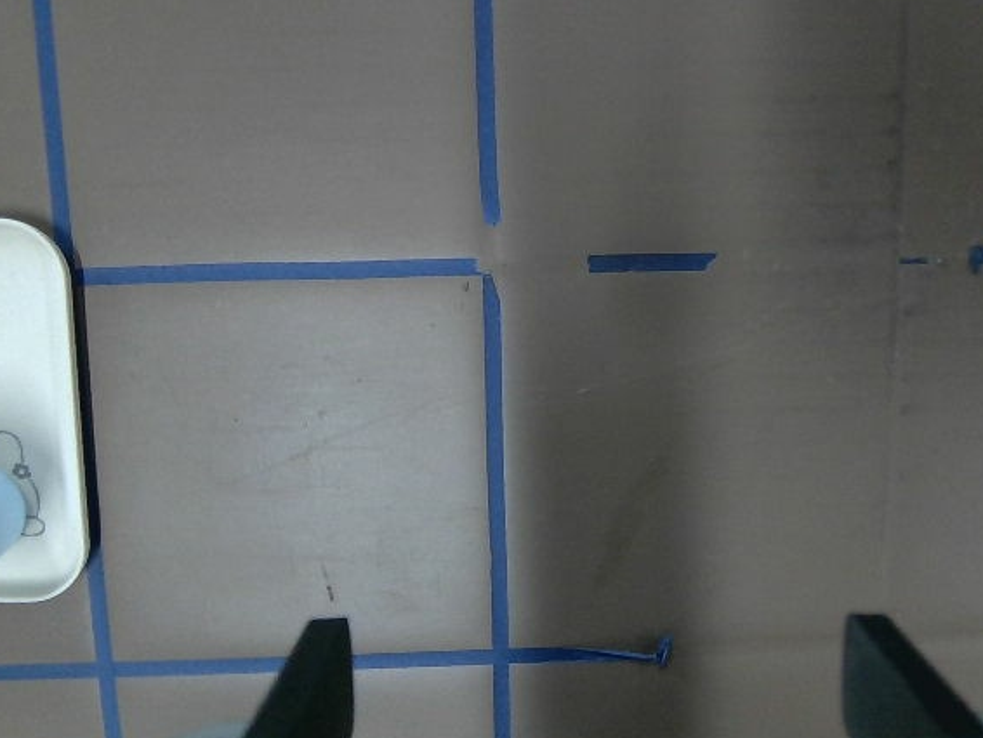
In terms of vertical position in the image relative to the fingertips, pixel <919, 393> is further up.
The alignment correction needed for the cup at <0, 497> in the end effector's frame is 31 cm to the left and 6 cm down.
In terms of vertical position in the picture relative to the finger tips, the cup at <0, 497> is further up.
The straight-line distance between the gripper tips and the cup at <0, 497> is 43 cm.
